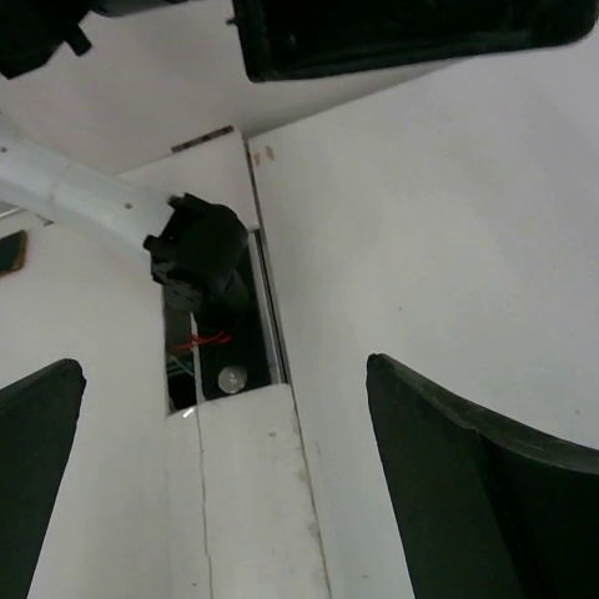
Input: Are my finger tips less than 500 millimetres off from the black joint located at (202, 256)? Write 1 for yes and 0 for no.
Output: 1
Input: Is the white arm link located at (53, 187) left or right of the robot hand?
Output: I'd say left.
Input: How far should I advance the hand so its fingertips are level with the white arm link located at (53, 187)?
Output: Still 26.4 centimetres.
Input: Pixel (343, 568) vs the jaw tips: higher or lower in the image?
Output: In the image, pixel (343, 568) appears lower than the jaw tips.
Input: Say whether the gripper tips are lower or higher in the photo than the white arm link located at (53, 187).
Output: The gripper tips are lower in the photo.
